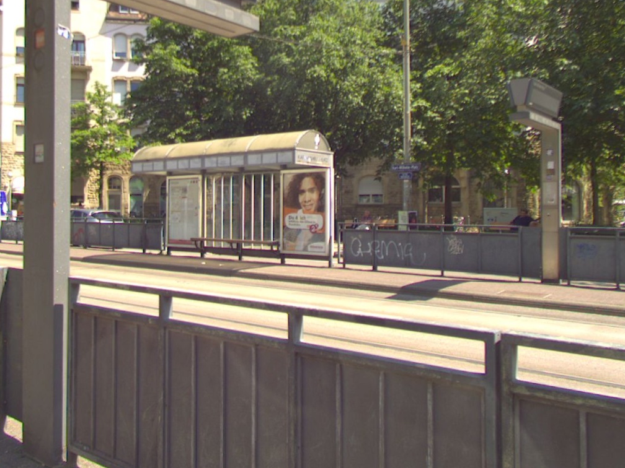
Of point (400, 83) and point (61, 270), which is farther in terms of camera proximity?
point (400, 83)

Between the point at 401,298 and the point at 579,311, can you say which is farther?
the point at 401,298

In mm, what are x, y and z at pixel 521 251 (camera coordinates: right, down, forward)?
(3575, 275, 11493)

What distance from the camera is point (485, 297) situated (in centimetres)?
993

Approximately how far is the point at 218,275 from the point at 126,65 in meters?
35.4

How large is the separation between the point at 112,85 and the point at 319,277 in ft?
121

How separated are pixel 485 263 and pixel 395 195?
3205 centimetres

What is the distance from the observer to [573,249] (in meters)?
11.0

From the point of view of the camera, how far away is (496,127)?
2698 centimetres

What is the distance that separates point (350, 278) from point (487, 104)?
11.7m

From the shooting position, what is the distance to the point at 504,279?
39.5 ft

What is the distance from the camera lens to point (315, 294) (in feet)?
34.9

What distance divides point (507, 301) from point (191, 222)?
871 centimetres

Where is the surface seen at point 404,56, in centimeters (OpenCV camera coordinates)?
(386, -738, 2670)

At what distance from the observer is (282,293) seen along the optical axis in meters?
10.7

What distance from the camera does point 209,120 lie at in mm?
29595

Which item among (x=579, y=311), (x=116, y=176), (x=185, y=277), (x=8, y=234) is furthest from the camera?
(x=116, y=176)

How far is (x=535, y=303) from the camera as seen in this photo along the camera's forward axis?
31.2ft

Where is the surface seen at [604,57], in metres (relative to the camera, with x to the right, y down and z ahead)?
(8.01, -4.81, 18.20)

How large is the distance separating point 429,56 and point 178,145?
15164 millimetres

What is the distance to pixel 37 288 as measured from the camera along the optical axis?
426 inches

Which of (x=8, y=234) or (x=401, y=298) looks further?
(x=8, y=234)

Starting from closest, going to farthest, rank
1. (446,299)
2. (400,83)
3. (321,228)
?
(446,299)
(321,228)
(400,83)
